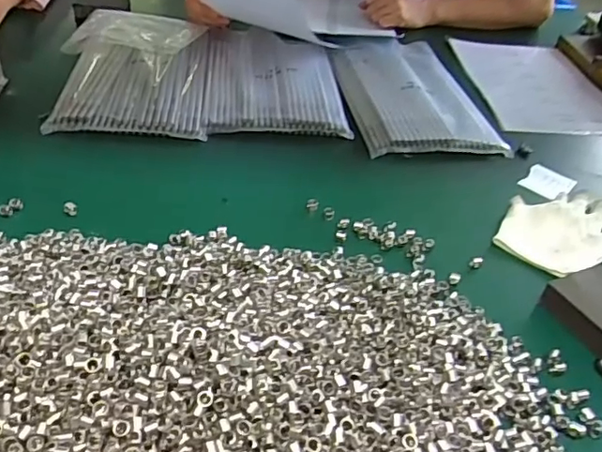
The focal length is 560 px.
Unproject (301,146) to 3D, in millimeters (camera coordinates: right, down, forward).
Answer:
(1, -98, 692)

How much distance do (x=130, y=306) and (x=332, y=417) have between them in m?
0.179

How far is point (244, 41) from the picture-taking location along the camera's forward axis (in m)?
0.884

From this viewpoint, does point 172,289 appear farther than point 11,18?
No

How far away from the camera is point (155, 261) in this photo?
1.590ft

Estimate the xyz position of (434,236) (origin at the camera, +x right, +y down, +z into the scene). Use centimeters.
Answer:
(13.6, 1.1, 56.7)

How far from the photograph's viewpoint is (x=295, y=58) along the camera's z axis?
0.830 m

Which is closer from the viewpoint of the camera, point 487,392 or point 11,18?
point 487,392

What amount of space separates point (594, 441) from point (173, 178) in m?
0.458

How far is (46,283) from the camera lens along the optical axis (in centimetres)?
45.1

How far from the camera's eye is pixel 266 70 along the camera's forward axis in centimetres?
80.0

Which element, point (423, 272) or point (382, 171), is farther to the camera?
point (382, 171)

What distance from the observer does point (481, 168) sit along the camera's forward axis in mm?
703

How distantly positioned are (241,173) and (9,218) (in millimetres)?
238

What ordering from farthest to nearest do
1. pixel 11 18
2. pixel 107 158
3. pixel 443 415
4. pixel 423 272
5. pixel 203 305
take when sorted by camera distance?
pixel 11 18 → pixel 107 158 → pixel 423 272 → pixel 203 305 → pixel 443 415

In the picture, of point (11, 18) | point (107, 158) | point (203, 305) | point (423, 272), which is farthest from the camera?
point (11, 18)

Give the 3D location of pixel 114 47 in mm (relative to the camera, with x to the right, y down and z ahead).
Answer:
(-268, -257, 805)

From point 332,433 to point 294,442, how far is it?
27mm

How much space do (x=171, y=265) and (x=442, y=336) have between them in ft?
0.761

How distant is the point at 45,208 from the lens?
21.60 inches

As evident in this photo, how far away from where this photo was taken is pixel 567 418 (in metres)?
0.412

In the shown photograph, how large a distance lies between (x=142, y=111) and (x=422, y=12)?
59.5 cm

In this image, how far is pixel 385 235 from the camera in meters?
0.565
